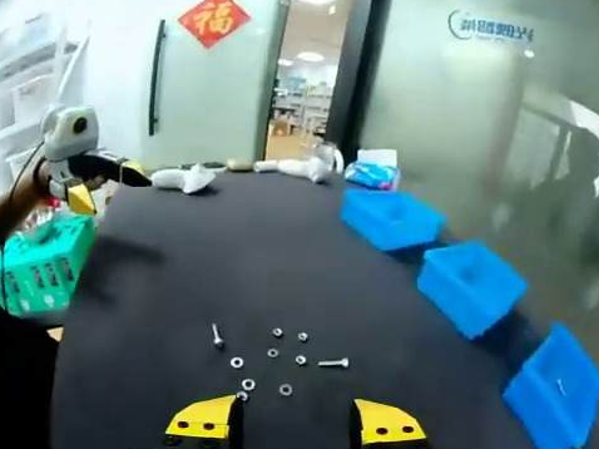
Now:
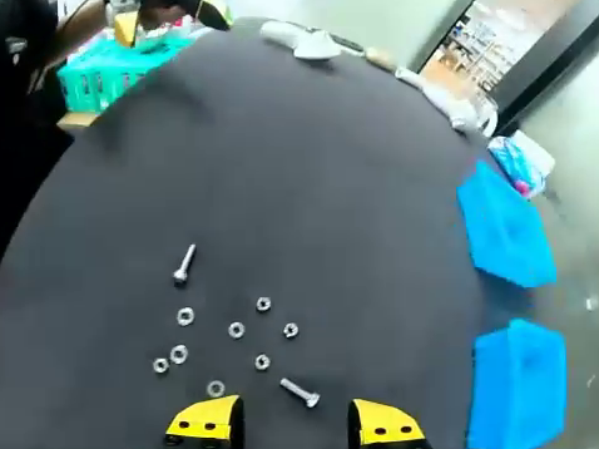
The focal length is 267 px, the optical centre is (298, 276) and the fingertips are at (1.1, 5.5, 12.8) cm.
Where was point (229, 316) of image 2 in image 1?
[264, 347]
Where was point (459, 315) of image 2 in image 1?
[395, 282]
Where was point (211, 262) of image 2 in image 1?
[233, 325]
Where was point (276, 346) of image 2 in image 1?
[302, 348]
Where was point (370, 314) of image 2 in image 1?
[341, 307]
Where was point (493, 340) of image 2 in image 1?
[425, 275]
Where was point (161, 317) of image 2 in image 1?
[221, 372]
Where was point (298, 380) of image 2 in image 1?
[328, 358]
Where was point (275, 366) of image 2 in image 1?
[310, 359]
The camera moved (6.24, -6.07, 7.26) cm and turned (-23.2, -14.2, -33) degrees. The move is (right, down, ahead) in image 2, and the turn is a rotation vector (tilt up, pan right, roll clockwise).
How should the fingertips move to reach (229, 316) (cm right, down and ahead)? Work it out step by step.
Same point in image 1: (264, 347)
Lens distortion: small
Without the rotation = (264, 347) rotated by (23.2, 14.2, 33) degrees = (326, 232)
Shift in x = 326 - 229 = 97 px
Pixels from centre = 326 - 298 = 28 px
Depth = (focal length * move right - pixels from centre * move ahead) / shift = (267 * 6.24 - 28 * 7.26) / 97 = (1666.08 - 203.28) / 97 = 1462.8 / 97 = 15.1 cm
Right of the camera = (x - centre x) * depth / focal length = (229 - 298) * 15.1 / 267 = -3.9 cm
Down from the camera = (y - centre y) * depth / focal length = (316 - 276) * 15.1 / 267 = 2.3 cm
From the fingertips = (right, down, depth) - fingertips = (-3.9, 2.3, 15.1) - (1.1, 5.5, 12.8) = (-5.0, -3.2, 2.3) cm
Between the fingers? no
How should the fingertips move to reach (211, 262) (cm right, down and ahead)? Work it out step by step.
Same point in image 1: (233, 325)
Lens distortion: small
Without the rotation = (233, 325) rotated by (23.2, 14.2, 33) degrees = (312, 196)
Shift in x = 312 - 211 = 101 px
Pixels from centre = 312 - 298 = 14 px
Depth = (focal length * move right - pixels from centre * move ahead) / shift = (267 * 6.24 - 14 * 7.26) / 101 = (1666.08 - 101.64) / 101 = 1564.44 / 101 = 15.5 cm
Right of the camera ≈ -5.3 cm
Down from the camera ≈ -0.8 cm
From the fingertips = (right, down, depth) - fingertips = (-5.3, -0.8, 15.5) - (1.1, 5.5, 12.8) = (-6.4, -6.3, 2.7) cm
Between the fingers? no
